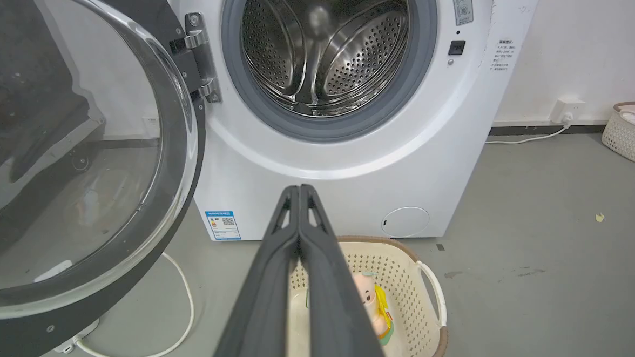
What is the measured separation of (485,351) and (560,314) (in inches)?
8.09

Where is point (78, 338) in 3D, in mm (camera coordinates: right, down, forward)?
(-506, 339, 512)

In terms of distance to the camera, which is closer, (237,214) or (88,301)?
(88,301)

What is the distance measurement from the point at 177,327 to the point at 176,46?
550 millimetres

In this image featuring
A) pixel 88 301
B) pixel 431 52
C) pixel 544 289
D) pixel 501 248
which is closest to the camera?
pixel 88 301

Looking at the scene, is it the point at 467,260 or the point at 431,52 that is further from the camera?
the point at 467,260

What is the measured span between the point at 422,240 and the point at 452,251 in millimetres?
76

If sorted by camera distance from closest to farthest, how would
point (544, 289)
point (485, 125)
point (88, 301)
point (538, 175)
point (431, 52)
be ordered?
point (88, 301), point (431, 52), point (485, 125), point (544, 289), point (538, 175)

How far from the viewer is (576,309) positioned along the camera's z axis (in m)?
0.56

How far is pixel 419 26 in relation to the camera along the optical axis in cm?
40.1

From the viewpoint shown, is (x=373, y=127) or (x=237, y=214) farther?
(x=237, y=214)

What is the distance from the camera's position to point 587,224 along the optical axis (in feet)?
2.44

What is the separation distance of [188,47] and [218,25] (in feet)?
0.19

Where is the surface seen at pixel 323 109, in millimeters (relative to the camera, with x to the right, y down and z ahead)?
(10, -134, 517)

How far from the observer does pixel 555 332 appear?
1.737 ft

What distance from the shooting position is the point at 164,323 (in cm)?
55.2

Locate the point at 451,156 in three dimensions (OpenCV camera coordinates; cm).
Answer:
(26.1, -4.2, 52.9)

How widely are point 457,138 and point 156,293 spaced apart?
740mm

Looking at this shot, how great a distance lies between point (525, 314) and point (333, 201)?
0.47 meters

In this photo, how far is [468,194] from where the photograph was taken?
85.3 cm

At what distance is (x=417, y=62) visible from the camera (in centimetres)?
43.4

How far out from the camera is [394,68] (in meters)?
0.47

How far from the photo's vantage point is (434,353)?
0.37 metres
